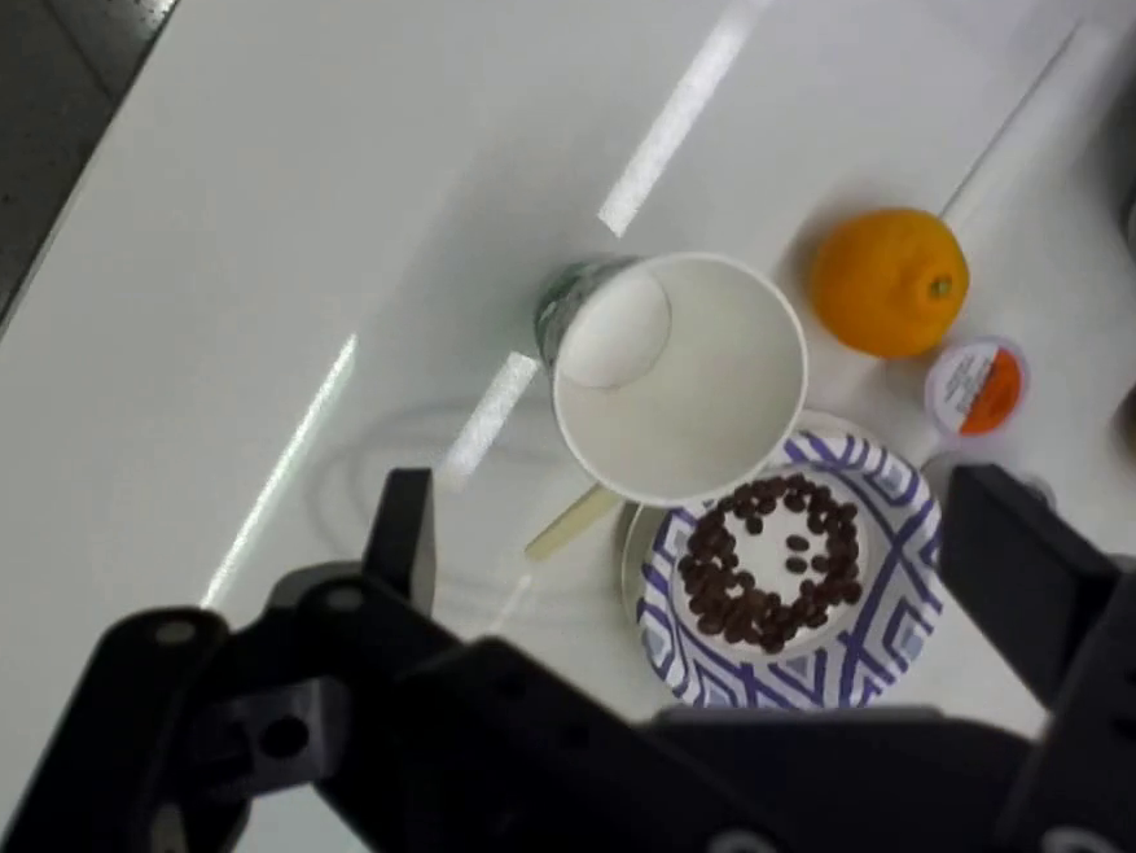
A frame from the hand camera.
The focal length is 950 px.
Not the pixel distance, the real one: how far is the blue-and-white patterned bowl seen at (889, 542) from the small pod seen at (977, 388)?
9.3 centimeters
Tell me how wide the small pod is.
4.7 centimeters
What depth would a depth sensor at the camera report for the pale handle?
44.7 centimeters
